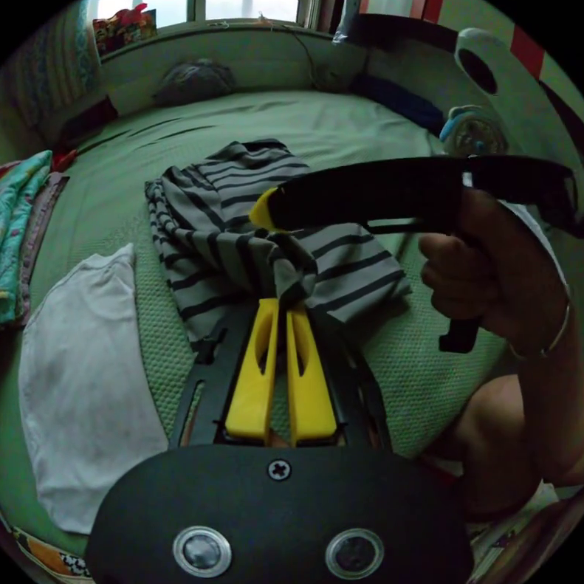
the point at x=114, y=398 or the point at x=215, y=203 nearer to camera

point at x=114, y=398

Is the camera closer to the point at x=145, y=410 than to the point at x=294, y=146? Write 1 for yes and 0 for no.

1

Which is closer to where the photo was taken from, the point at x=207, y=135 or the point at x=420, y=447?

point at x=420, y=447

